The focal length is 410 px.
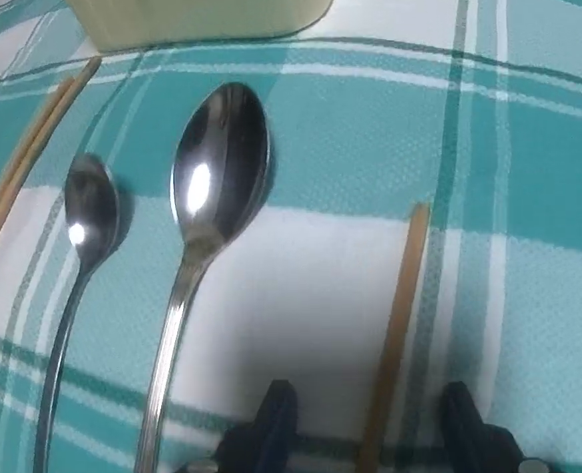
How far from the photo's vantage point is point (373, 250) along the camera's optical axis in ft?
0.448

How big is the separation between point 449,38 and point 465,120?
5.6 centimetres

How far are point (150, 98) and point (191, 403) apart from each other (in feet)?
0.480

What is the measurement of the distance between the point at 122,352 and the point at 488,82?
0.617 feet

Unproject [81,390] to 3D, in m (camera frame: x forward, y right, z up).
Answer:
(0.136, -0.084, -0.056)

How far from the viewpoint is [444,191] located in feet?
0.461

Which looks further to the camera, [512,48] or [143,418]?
[512,48]

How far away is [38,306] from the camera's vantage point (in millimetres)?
156

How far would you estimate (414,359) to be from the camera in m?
0.119

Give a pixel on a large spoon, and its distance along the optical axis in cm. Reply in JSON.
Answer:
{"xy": [214, 220], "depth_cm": 14.3}

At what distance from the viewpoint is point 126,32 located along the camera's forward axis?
0.207 m

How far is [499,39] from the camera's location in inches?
6.73

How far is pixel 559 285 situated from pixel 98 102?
236 mm

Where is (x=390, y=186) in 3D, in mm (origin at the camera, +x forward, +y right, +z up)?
(146, 36, 19)

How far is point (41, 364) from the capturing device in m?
0.144

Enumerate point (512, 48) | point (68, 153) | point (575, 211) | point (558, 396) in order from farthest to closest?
1. point (68, 153)
2. point (512, 48)
3. point (575, 211)
4. point (558, 396)

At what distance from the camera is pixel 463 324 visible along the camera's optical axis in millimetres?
120

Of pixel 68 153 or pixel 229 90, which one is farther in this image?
pixel 68 153

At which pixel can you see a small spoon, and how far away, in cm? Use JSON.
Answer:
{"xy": [84, 248], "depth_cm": 15.4}
